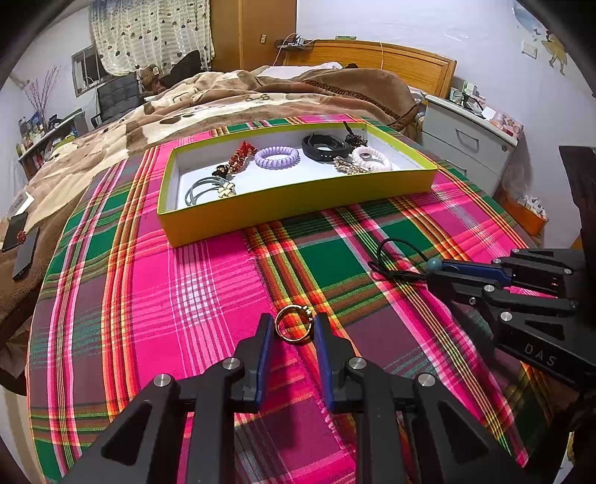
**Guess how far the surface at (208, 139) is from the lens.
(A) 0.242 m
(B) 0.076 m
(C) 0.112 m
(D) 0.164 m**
A

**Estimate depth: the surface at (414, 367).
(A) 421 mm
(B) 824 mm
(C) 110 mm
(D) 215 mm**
C

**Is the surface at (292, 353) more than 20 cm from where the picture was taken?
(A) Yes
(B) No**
B

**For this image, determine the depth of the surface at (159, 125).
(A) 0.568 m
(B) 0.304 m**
A

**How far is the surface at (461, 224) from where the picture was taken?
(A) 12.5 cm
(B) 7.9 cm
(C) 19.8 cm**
C

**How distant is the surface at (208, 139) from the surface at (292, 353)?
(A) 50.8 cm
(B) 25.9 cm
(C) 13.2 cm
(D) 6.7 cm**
B

